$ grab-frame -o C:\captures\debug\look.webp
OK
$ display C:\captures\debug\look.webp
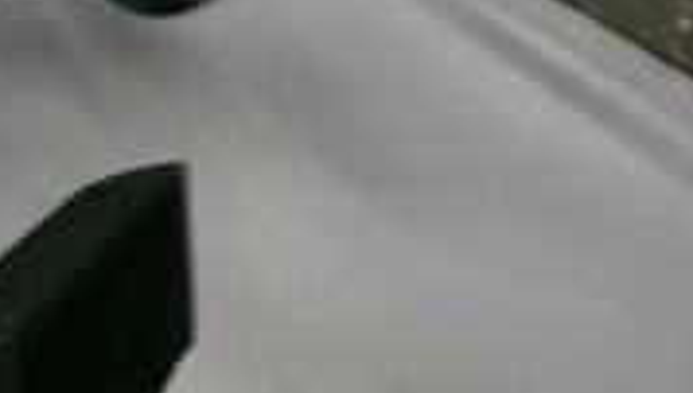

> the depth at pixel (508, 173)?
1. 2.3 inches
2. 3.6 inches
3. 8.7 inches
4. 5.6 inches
3
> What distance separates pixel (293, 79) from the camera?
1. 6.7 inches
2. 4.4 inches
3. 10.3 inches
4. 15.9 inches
3
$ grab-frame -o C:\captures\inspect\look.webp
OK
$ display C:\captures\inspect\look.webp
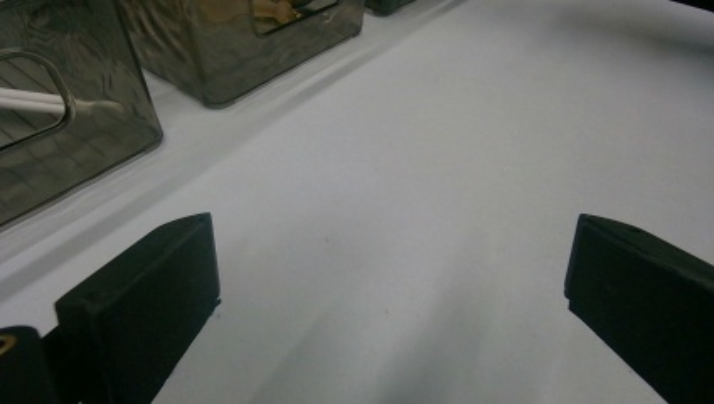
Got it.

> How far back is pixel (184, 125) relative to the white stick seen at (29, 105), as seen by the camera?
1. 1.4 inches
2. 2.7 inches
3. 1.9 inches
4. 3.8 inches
2
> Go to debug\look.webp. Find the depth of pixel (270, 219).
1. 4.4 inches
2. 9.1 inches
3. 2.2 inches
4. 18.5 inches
2
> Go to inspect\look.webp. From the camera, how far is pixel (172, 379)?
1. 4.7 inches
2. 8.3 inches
1
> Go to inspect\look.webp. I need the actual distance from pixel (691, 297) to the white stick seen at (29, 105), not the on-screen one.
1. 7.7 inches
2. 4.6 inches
1
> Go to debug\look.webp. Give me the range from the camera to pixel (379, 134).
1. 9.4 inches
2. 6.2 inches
1
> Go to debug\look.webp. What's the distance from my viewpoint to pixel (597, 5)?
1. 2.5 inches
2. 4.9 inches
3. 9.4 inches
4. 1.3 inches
3
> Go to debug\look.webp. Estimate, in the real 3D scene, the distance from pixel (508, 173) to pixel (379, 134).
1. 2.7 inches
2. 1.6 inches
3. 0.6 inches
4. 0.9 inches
2
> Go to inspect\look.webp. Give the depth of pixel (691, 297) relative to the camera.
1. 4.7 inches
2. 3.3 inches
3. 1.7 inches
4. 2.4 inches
4
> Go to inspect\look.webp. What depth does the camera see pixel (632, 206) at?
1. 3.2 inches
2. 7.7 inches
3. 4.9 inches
2
